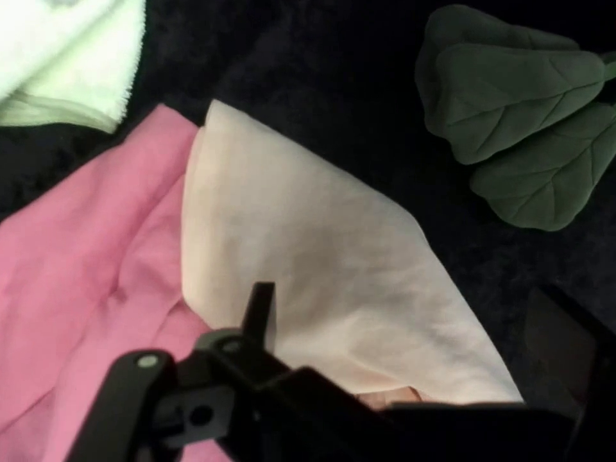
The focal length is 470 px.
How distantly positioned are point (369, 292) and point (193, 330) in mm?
96

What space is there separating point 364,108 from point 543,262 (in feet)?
0.49

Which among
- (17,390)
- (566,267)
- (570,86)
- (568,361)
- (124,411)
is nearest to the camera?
(124,411)

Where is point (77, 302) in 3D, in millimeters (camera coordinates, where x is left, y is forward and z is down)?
(115, 238, 36)

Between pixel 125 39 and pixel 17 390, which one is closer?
pixel 125 39

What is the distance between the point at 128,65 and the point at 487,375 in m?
0.24

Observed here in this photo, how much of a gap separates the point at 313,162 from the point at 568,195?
0.473 ft

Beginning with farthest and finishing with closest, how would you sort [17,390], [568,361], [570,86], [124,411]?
1. [17,390]
2. [570,86]
3. [568,361]
4. [124,411]

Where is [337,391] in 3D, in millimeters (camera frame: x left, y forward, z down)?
(-6, 91, 31)

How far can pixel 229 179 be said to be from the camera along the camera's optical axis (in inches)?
8.95

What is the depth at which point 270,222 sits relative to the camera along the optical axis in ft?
0.76

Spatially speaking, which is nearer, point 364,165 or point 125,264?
point 125,264

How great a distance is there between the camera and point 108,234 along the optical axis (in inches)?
9.15

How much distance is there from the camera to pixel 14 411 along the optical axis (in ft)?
0.84

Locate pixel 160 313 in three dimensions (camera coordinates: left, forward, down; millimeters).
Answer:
(71, 226, 39)

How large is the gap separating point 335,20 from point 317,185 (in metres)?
0.09

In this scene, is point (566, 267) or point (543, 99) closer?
point (543, 99)

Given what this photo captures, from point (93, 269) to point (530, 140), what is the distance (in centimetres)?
23.4

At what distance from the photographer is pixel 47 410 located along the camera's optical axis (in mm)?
235

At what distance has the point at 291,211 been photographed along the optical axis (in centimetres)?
23.4

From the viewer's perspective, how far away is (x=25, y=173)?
0.836ft

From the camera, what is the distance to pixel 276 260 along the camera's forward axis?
0.23 m

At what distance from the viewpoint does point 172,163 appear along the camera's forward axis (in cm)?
23.3
